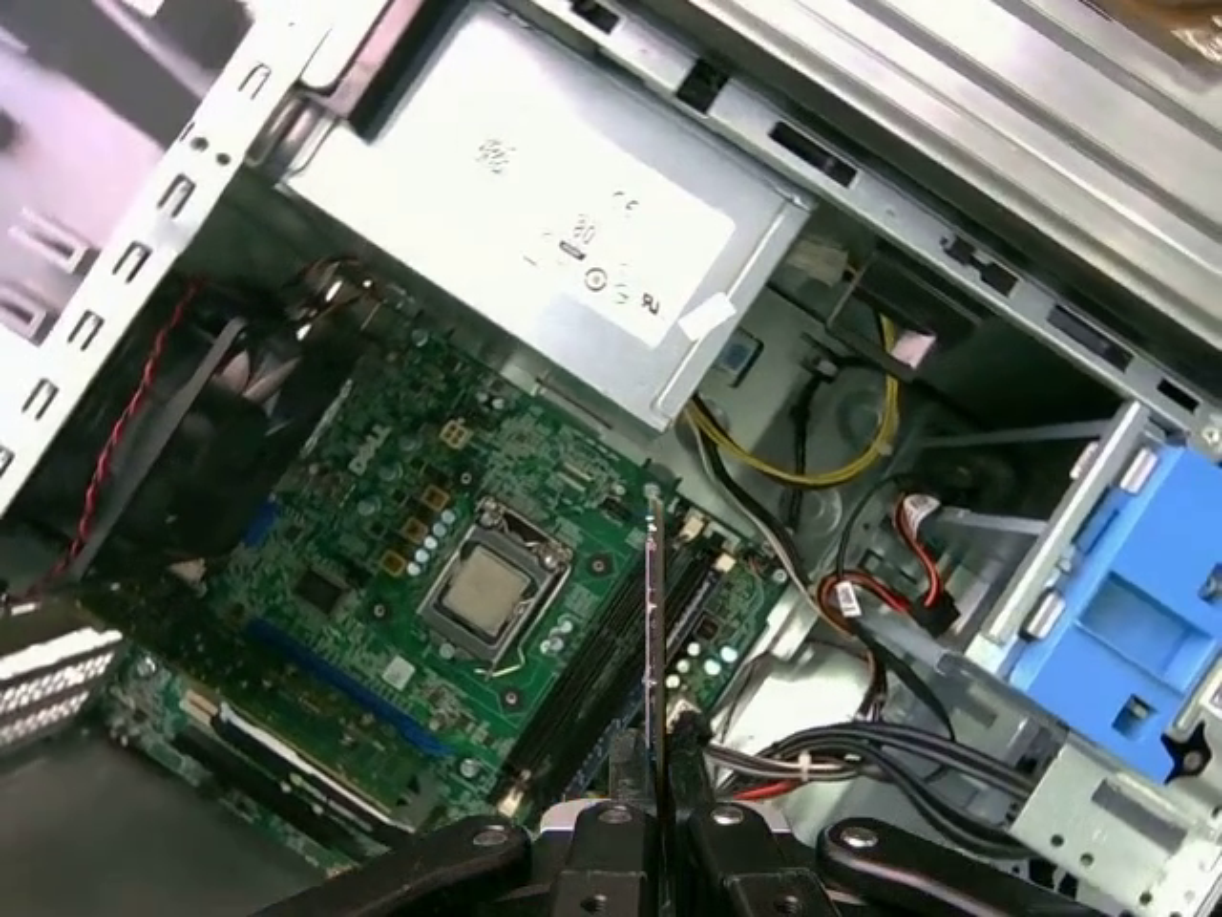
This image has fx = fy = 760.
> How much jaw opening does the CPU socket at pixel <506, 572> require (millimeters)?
The true width of the CPU socket at pixel <506, 572> is 49 mm.
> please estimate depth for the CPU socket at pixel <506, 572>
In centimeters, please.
The estimated depth of the CPU socket at pixel <506, 572> from the camera is 35.2 cm.
